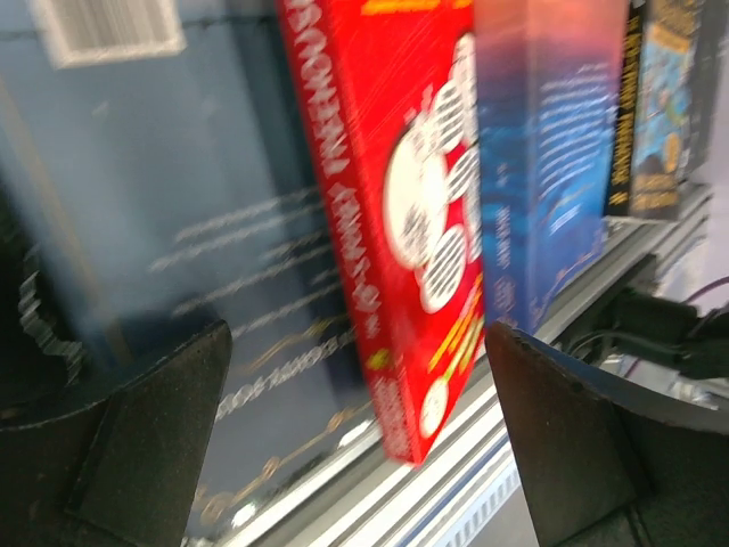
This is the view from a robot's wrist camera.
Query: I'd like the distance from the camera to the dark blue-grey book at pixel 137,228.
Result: Estimated at 12.6 centimeters.
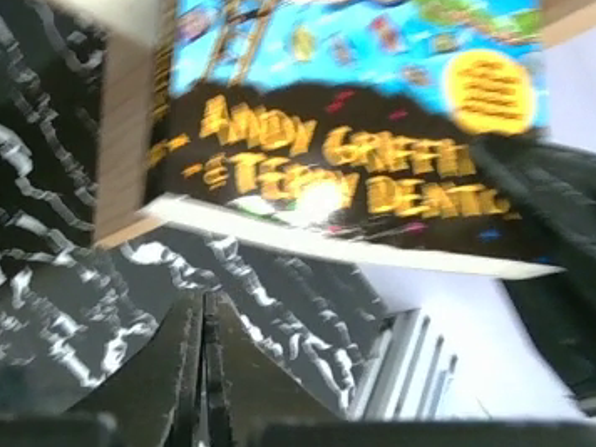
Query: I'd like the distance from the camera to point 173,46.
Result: Estimated at 17.6 centimeters.
